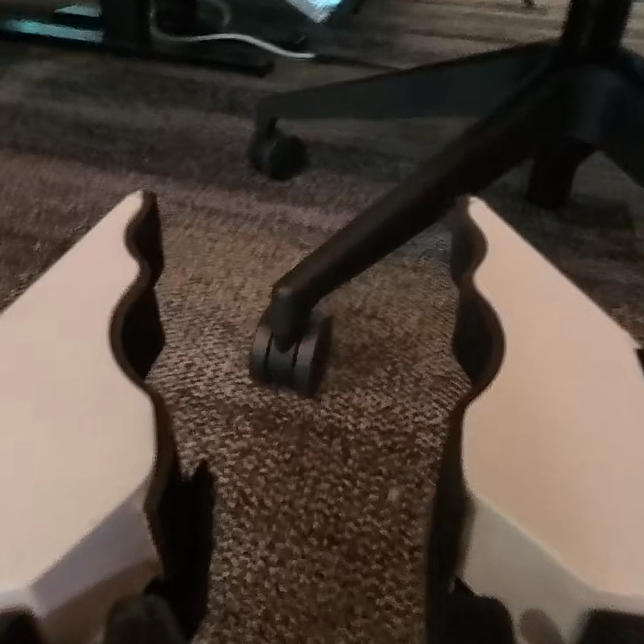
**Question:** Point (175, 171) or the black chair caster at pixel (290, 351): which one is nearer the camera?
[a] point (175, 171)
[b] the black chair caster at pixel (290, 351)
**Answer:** [b]

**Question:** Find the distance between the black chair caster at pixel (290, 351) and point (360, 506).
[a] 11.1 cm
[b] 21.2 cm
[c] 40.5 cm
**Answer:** [a]

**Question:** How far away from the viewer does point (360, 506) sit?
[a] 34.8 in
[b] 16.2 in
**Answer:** [b]

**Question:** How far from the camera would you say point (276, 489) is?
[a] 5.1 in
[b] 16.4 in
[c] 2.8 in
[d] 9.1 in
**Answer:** [b]

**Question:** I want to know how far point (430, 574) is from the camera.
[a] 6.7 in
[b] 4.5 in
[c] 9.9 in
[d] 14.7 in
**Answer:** [d]

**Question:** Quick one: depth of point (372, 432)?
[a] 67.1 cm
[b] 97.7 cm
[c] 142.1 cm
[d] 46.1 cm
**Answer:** [d]

